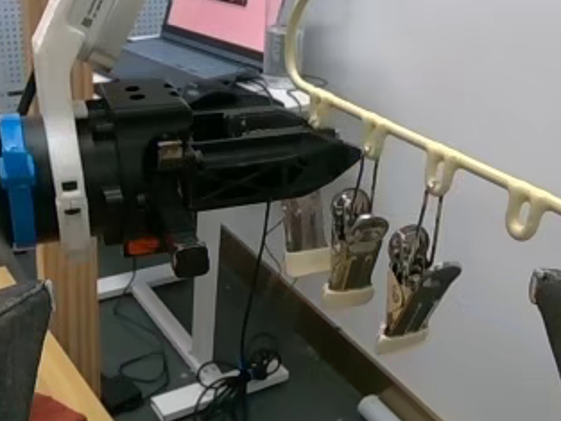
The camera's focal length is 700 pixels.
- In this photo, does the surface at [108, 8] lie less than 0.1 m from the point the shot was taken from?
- No
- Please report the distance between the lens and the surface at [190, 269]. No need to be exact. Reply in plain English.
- The surface at [190, 269] sits 0.26 m from the camera.
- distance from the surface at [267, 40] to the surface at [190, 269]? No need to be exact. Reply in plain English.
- A string stretched from the surface at [267, 40] to the surface at [190, 269] would measure 1.10 m.
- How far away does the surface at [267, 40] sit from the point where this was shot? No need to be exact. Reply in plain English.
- The image puts the surface at [267, 40] at a depth of 1.31 m.
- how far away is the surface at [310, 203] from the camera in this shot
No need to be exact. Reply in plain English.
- The distance between the lens and the surface at [310, 203] is 0.30 m.
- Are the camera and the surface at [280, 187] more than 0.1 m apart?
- Yes
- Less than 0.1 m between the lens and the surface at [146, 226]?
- No
